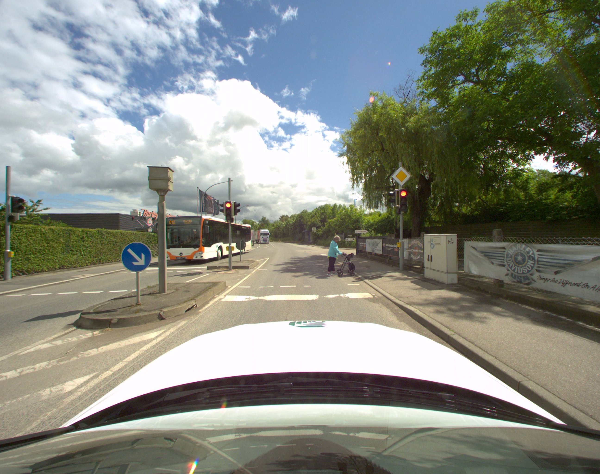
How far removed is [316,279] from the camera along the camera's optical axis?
7.99 metres

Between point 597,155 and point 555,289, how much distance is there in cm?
1084

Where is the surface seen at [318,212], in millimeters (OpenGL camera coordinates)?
(3177, 5059, -49256)

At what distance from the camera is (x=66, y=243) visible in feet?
35.4

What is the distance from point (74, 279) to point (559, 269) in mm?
14376

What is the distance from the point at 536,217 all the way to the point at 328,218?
98.3 feet

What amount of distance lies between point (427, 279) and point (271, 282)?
16.1 ft

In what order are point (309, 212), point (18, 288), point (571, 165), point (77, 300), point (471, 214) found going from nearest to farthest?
point (77, 300), point (18, 288), point (571, 165), point (471, 214), point (309, 212)

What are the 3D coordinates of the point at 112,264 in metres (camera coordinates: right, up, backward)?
(-11.61, -1.73, -13.60)

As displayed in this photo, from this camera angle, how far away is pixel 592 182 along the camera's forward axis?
9887mm

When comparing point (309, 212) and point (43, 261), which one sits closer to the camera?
point (43, 261)

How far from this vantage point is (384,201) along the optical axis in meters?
19.8

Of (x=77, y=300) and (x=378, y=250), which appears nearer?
(x=77, y=300)

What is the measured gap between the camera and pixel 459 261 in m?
6.14

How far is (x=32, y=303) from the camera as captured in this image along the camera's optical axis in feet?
18.3

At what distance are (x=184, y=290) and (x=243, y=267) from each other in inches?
195

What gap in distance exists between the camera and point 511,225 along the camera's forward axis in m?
14.2

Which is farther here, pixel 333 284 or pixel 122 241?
pixel 122 241

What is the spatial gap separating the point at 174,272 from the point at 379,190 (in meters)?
14.6

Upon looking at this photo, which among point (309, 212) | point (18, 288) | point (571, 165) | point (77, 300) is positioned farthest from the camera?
point (309, 212)

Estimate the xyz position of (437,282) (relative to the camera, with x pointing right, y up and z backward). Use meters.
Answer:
(3.75, -1.29, -6.33)

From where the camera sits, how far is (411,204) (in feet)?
57.8

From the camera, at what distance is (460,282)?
6.08 m
